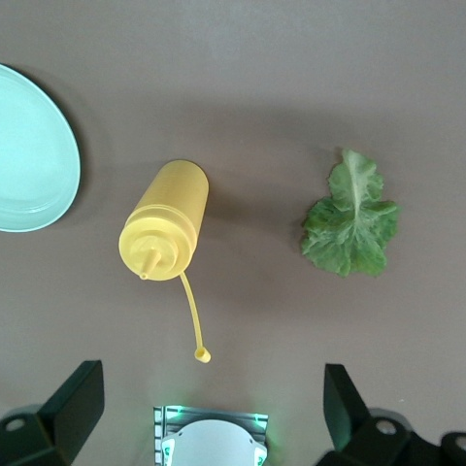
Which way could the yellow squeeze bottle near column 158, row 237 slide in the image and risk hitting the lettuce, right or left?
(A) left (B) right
(B)
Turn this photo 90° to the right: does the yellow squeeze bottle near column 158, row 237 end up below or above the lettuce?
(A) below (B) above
(B)
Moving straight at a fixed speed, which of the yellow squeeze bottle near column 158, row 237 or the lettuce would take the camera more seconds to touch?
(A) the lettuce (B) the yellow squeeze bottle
(A)
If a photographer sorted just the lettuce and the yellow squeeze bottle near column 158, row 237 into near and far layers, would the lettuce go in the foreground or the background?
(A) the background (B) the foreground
(A)
